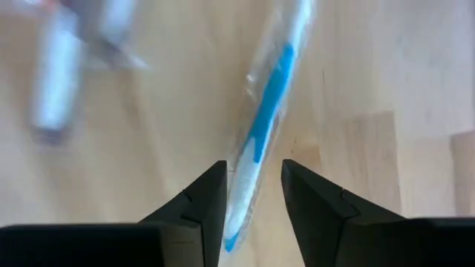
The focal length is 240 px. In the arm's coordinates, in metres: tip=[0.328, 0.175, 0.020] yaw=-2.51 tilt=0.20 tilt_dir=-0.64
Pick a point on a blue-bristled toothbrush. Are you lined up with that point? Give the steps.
Blue-bristled toothbrush: at (251, 159)
Spot straight below the gripper: (257, 156)
Gap right in the image ≈ -0.003 m
Gap up in the image ≈ -0.001 m
Image right, in the arm's axes = (cos(yaw), sin(yaw)) = (cos(-2.51), sin(-2.51)) = (-0.807, -0.590)
Image up, in the arm's axes = (-sin(yaw), cos(yaw)) = (0.590, -0.807)
Move = gap right · image right + gap up · image up = -0.003 · (-0.807, -0.590) + (-0.001) · (0.590, -0.807) = (0.002, 0.003) m
New position = tip + move = (0.328, 0.175) + (0.002, 0.003) = (0.330, 0.178) m
Distance to move = √(0.002² + 0.003²) = 0.004 m
Lined up (within 0.02 m)? 0.004 < 0.02, so yes
